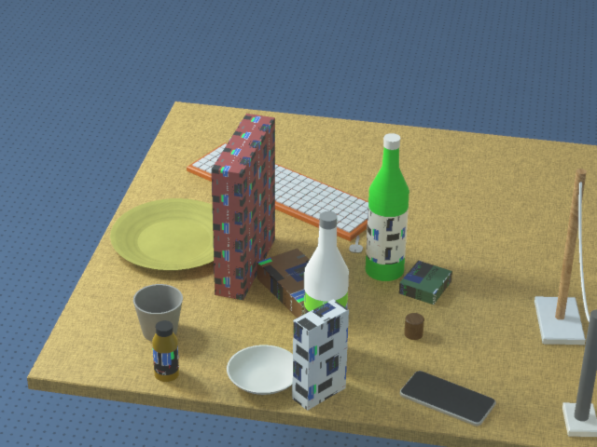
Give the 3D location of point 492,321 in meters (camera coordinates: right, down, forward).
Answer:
(0.363, 0.183, 2.618)

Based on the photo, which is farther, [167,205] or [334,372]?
[167,205]

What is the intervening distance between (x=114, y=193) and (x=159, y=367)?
1.988m

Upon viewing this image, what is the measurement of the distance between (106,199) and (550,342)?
2095mm

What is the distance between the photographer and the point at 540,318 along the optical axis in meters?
2.605

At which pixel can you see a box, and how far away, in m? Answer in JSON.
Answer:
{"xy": [243, 205], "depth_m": 2.551}

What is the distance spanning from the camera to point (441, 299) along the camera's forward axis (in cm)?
267.4

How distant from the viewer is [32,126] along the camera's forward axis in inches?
185.61

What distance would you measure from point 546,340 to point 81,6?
3366 millimetres

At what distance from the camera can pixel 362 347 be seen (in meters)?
2.551

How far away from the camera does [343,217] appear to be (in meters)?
2.871

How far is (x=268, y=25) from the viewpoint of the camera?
17.593 ft

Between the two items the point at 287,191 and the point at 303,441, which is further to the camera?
the point at 303,441

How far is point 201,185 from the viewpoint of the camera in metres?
2.995

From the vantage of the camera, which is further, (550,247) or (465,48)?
(465,48)

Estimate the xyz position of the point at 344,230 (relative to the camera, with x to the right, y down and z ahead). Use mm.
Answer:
(93, 14, 2836)

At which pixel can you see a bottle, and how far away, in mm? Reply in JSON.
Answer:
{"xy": [165, 352], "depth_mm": 2429}

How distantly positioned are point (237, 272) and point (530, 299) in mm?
561

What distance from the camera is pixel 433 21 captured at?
5406 mm
